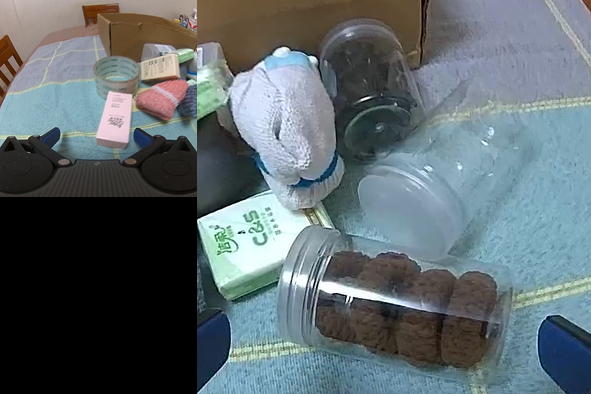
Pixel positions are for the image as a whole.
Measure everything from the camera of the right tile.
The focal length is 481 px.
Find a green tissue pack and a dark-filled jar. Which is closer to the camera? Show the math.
Green tissue pack: pixel (248, 244), depth ≈ 22.4 cm
Dark-filled jar: pixel (370, 86), depth ≈ 25.1 cm
Depths: 22.4 < 25.1
Closer to the camera: green tissue pack
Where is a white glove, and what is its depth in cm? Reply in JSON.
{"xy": [290, 119], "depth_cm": 19.5}
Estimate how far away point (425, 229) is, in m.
0.218
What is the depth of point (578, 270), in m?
0.230
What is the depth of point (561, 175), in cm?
26.4
